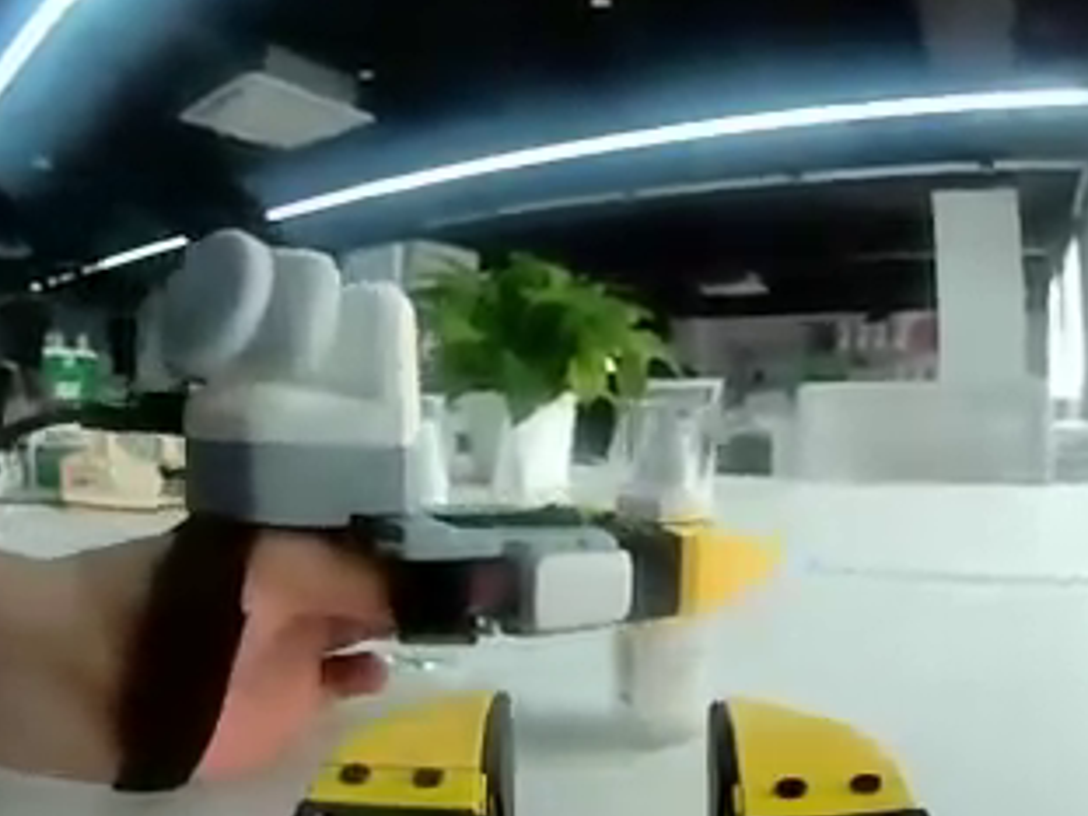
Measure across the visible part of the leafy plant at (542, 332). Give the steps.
Physical span ≈ 18.0 cm
Opposite edges: (531, 259), (553, 397)
Span in the image = sqrt((553 - 531)^2 + (397 - 259)^2) = 140 px
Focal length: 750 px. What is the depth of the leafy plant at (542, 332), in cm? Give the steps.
Distance from the camera = focal length * physical span / span in the image = 750 * 18.0 / 140 = 96.4 cm
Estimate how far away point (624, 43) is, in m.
3.289
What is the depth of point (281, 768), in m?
0.191
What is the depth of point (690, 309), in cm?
517.1
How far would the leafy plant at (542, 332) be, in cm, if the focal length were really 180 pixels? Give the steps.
Distance from the camera = focal length * physical span / span in the image = 180 * 18.0 / 140 = 23.1 cm
